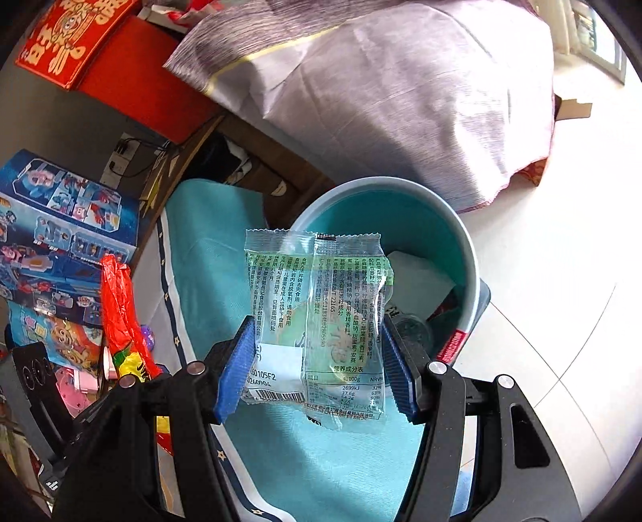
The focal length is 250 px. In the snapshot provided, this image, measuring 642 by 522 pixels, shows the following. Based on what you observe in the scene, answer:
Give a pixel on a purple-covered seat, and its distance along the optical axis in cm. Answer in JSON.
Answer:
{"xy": [401, 100], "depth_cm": 22.2}

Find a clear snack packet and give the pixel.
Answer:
(317, 304)

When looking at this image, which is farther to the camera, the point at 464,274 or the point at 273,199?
the point at 273,199

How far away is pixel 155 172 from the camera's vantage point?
61.3 centimetres

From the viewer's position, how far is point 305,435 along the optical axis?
0.177 m

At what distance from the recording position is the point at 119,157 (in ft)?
2.014

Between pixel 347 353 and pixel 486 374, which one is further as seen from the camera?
pixel 486 374

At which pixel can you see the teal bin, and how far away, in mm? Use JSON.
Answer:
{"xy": [461, 240], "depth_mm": 193}

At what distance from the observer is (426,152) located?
219 mm

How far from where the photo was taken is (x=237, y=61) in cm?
28.5

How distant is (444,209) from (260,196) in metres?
0.449

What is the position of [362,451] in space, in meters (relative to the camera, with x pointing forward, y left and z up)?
(0.183, -0.044, -0.188)

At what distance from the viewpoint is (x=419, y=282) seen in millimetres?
358

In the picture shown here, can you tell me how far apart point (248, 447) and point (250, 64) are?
0.517m

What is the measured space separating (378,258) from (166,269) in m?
0.406

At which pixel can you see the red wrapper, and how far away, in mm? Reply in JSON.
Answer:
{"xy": [121, 313], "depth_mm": 137}

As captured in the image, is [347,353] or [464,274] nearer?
[347,353]

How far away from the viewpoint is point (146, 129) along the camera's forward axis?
62.6cm

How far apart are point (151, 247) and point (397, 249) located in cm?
52.5

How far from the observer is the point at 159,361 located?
0.339 m

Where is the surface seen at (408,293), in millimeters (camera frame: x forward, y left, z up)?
(365, -142, -54)
